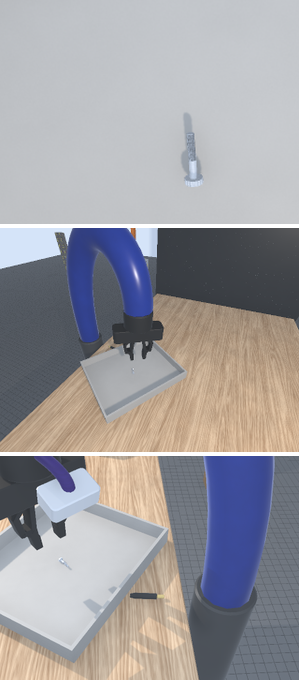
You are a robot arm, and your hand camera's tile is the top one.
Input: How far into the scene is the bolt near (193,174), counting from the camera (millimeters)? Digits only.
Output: 186
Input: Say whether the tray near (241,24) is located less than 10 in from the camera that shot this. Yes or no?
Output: Yes.
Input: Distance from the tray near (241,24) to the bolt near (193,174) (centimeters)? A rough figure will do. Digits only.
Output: 6
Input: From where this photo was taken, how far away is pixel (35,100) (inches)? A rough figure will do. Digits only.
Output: 8
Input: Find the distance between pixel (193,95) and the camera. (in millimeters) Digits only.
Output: 180
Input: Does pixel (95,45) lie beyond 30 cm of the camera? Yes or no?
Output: No.
